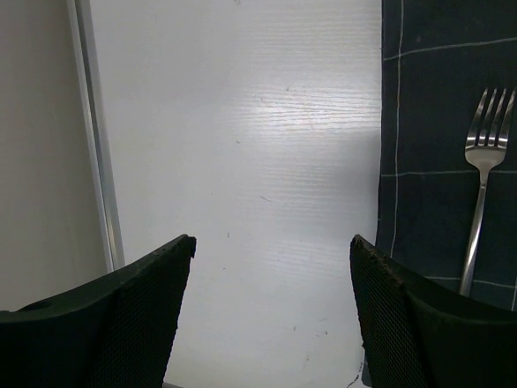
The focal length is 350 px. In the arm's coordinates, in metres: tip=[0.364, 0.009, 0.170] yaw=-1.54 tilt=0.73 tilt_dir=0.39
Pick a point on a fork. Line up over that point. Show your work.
Fork: pixel (485, 153)
Spot straight below the gripper: (332, 185)
Error right in the picture: about 0.112 m
Error up in the picture: about 0.031 m
Picture right, in the arm's axes = (cos(yaw), sin(yaw)) = (cos(-1.54), sin(-1.54)) = (0.031, -1.000)
Picture up, in the arm's axes = (-sin(yaw), cos(yaw)) = (1.000, 0.031)
Move = error right * picture right + error up * picture up = 0.112 * (0.031, -1.000) + 0.031 * (1.000, 0.031) = (0.034, -0.111) m
Target = tip + move = (0.364, 0.009) + (0.034, -0.111) = (0.398, -0.102) m
Length of the move = sqrt(0.034^2 + (-0.111)^2) = 0.116 m
Already lined up (within 0.02 m)? 0.116 >= 0.02, so no
